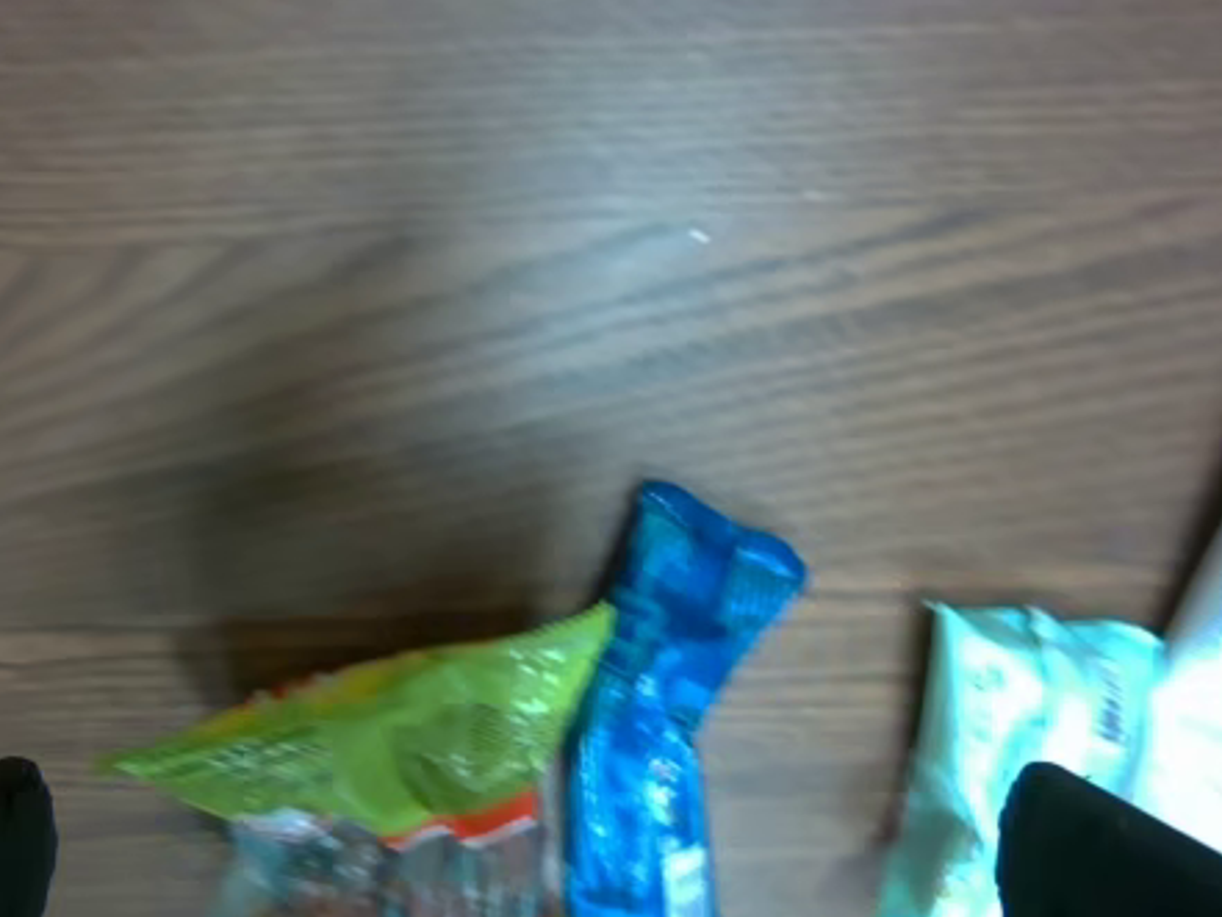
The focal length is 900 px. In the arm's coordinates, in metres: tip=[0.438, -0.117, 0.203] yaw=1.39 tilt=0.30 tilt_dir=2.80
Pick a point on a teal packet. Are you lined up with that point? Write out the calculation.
Teal packet: at (1043, 682)
Going straight down, the gripper lands at: (477, 495)
Gap right in the image ≈ 0.181 m
Gap up in the image ≈ -0.054 m
Image right, in the arm's axes = (cos(yaw), sin(yaw)) = (cos(1.39), sin(1.39)) = (0.180, 0.984)
Image up, in the arm's axes = (-sin(yaw), cos(yaw)) = (-0.984, 0.180)
Move = gap right × image right + gap up × image up = 0.181 × (0.180, 0.984) + (-0.054) × (-0.984, 0.180) = (0.086, 0.168) m
Goal = tip + move = (0.438, -0.117) + (0.086, 0.168) = (0.524, 0.051) m
Distance to move = √(0.086² + 0.168²) = 0.189 m
Lined up (within 0.02 m)? 0.189 ≥ 0.02, so no
